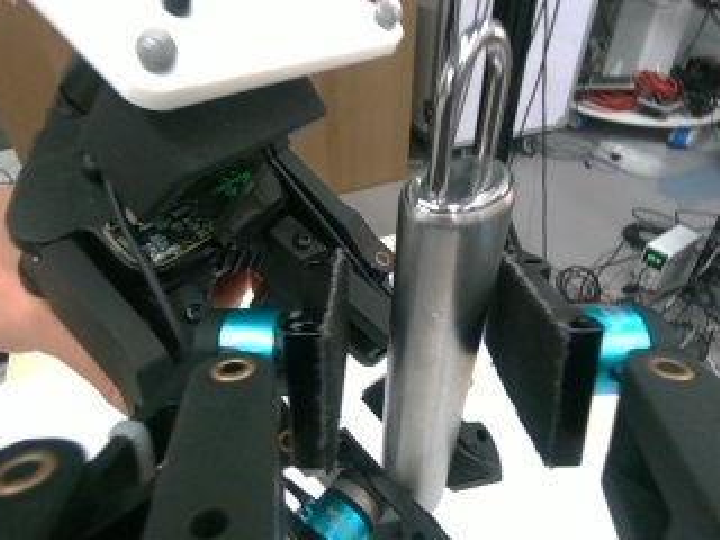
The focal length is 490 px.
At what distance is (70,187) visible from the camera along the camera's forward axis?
4.39 inches

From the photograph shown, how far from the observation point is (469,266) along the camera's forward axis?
3.14 inches

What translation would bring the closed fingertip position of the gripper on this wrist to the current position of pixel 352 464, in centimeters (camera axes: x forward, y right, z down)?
(0.4, -1.3, 4.0)

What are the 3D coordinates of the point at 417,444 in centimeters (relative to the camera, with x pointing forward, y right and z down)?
(10.9, 1.3, 3.9)

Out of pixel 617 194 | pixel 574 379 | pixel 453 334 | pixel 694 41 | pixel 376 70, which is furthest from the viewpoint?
pixel 694 41

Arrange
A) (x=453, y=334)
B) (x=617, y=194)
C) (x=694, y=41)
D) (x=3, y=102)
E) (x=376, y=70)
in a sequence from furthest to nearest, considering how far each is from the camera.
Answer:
(x=694, y=41) → (x=617, y=194) → (x=376, y=70) → (x=3, y=102) → (x=453, y=334)

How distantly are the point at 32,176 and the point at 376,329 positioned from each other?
93mm

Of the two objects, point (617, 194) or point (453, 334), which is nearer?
point (453, 334)

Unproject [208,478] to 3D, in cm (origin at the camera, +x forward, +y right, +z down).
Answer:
(5.1, -1.6, 2.2)

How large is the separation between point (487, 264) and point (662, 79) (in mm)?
2904

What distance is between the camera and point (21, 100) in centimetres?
137.9

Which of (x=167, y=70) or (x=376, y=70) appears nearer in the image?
(x=167, y=70)

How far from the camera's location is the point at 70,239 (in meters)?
0.109

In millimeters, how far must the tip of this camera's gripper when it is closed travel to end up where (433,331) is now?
18

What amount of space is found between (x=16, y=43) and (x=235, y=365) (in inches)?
63.68

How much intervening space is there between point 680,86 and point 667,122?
1.089 ft

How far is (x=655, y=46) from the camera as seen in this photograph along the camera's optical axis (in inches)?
97.84

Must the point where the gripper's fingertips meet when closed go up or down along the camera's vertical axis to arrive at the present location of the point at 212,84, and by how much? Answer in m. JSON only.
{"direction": "up", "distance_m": 0.038}

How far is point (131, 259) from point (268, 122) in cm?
4.4

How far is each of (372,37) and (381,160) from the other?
2039mm

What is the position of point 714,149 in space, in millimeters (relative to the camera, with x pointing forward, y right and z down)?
(2423, 1795, -610)

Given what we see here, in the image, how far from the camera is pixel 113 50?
76 mm

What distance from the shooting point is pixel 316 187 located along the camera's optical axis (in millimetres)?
147

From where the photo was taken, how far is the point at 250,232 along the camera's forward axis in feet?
0.435

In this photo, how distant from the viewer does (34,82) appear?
4.423 feet

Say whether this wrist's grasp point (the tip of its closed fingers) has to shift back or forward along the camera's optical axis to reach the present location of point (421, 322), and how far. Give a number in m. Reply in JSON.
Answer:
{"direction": "back", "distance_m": 0.018}

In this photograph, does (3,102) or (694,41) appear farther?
(694,41)
